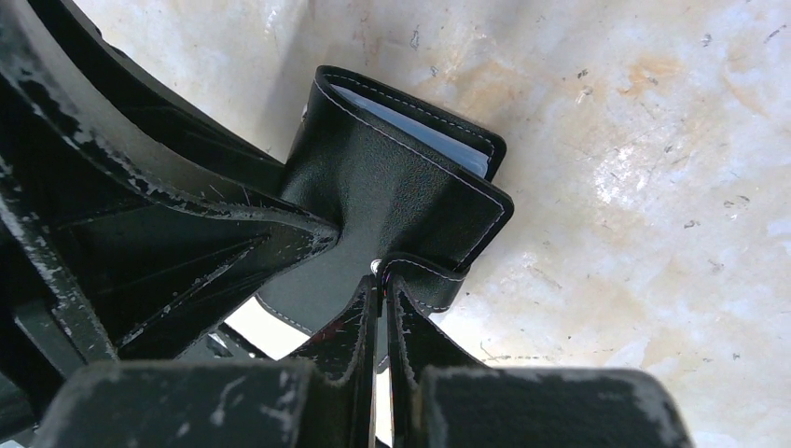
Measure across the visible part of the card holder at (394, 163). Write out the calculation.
True size ~ 7.7 cm
Opposite edges: (282, 186), (479, 252)
Size in pixels = sqrt((479 - 282)**2 + (252 - 186)**2) = 208 px
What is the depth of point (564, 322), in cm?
15.8
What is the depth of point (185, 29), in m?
0.158
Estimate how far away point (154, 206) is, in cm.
8.8
